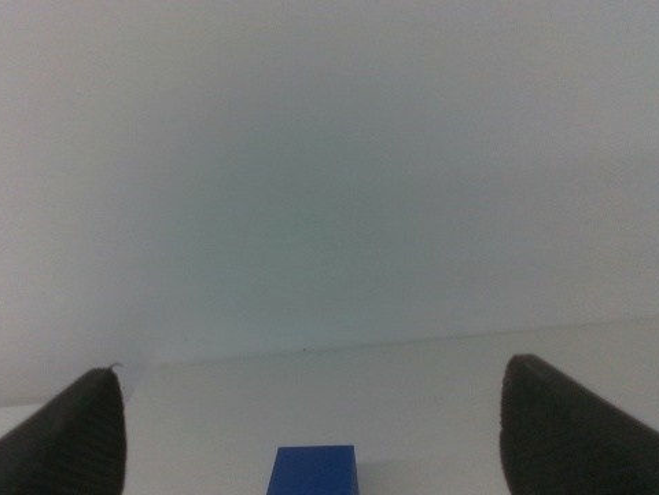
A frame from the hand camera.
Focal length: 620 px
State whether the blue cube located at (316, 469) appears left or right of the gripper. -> right
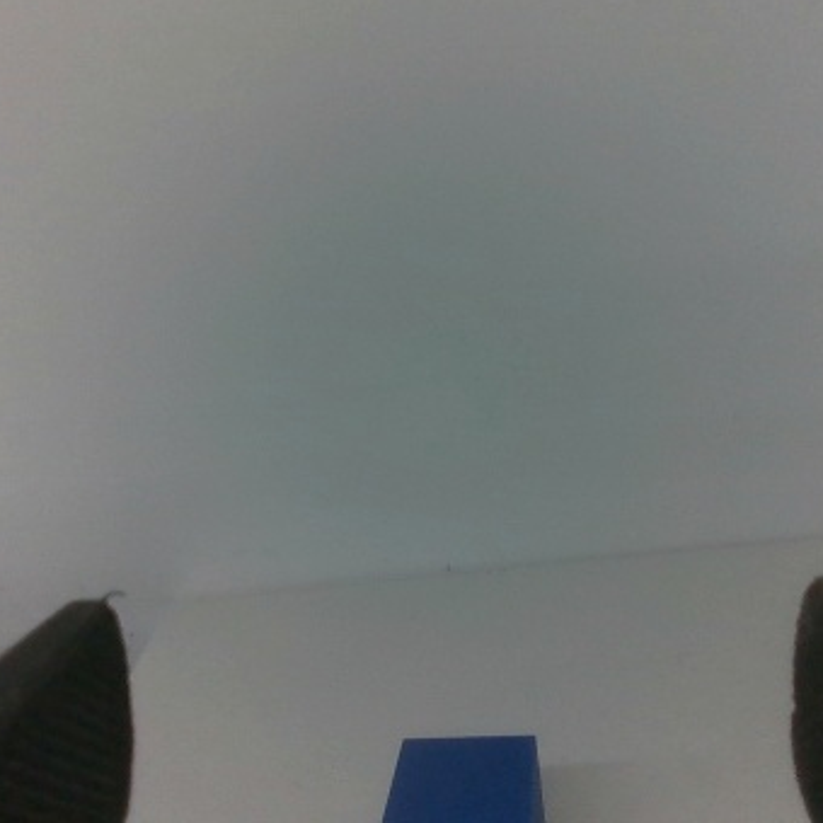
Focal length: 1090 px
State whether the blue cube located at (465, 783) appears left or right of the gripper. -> right
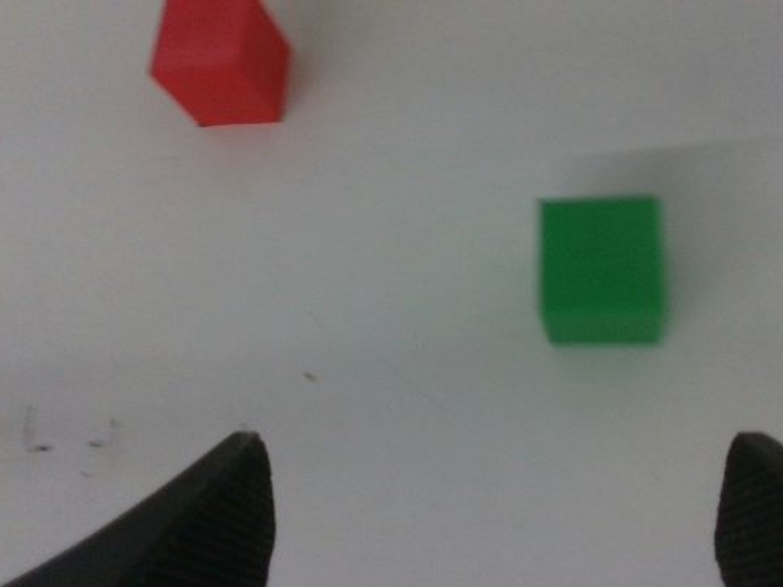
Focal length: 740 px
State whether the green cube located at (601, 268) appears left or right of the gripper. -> right
